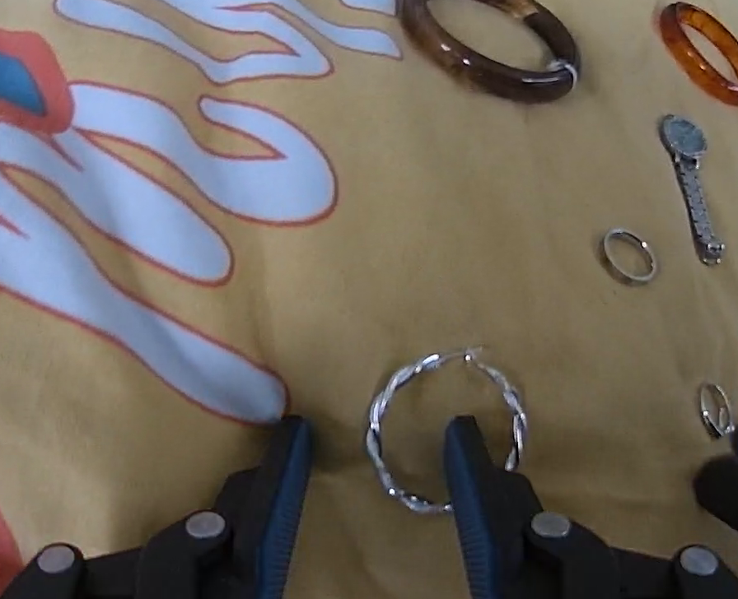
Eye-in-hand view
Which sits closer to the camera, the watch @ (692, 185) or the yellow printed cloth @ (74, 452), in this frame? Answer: Looks like the yellow printed cloth.
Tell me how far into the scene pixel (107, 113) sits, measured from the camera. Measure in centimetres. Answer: Looks like 11.5 centimetres.
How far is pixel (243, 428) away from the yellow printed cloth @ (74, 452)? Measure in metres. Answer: Looks like 0.037 metres.
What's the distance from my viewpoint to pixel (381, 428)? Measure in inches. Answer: Around 4.3 inches.
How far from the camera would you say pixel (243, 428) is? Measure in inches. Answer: Pixel (243, 428) sits about 4.1 inches away.
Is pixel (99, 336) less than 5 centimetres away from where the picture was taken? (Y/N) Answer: N
